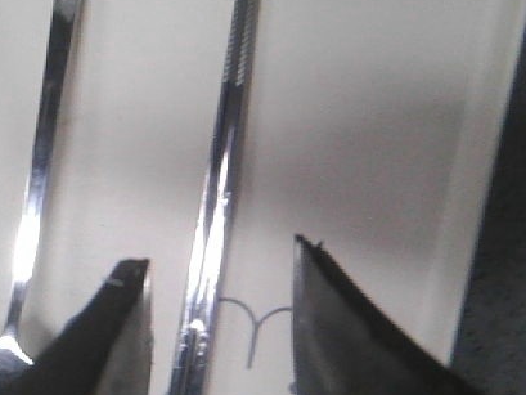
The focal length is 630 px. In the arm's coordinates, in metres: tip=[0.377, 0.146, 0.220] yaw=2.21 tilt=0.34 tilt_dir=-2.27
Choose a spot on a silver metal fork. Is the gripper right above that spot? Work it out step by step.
Silver metal fork: pixel (1, 360)
Where the gripper would land: (250, 215)
Gap right in the picture ≈ -0.083 m
Gap up in the picture ≈ -0.046 m
Picture right, in the arm's axes = (cos(yaw), sin(yaw)) = (cos(2.21), sin(2.21)) = (-0.597, 0.803)
Picture up, in the arm's axes = (-sin(yaw), cos(yaw)) = (-0.803, -0.597)
Move = gap right × picture right + gap up × picture up = -0.083 × (-0.597, 0.803) + (-0.046) × (-0.803, -0.597) = (0.086, -0.039) m
New position = tip + move = (0.377, 0.146) + (0.086, -0.039) = (0.463, 0.107) m
Length of the move = √(0.086² + (-0.039)²) = 0.094 m
Lined up (within 0.02 m)? 0.094 ≥ 0.02, so no
